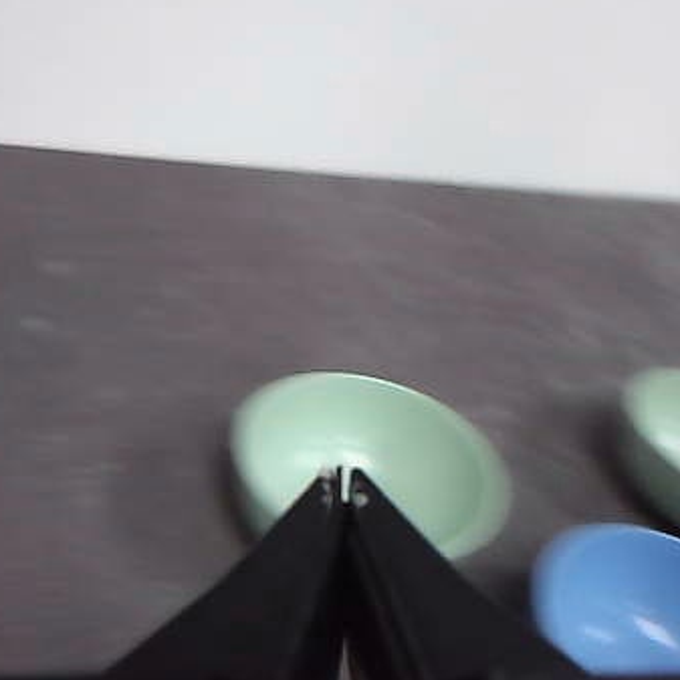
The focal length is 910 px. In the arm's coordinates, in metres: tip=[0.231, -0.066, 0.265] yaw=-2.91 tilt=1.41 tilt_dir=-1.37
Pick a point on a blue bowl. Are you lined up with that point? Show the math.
Blue bowl: pixel (670, 598)
Spot straight below the gripper: below the image
Error right in the image ≈ 0.230 m
Error up in the image ≈ 0.242 m
Image right, in the arm's axes = (cos(yaw), sin(yaw)) = (cos(-2.91), sin(-2.91)) = (-0.973, -0.230)
Image up, in the arm's axes = (-sin(yaw), cos(yaw)) = (0.230, -0.973)
Move = error right × image right + error up × image up = 0.230 × (-0.973, -0.230) + 0.242 × (0.230, -0.973) = (-0.168, -0.288) m
Target = tip + move = (0.231, -0.066) + (-0.168, -0.288) = (0.063, -0.354) m
Distance to move = √((-0.168)² + (-0.288)²) = 0.333 m
Lined up (within 0.02 m)? 0.333 ≥ 0.02, so no
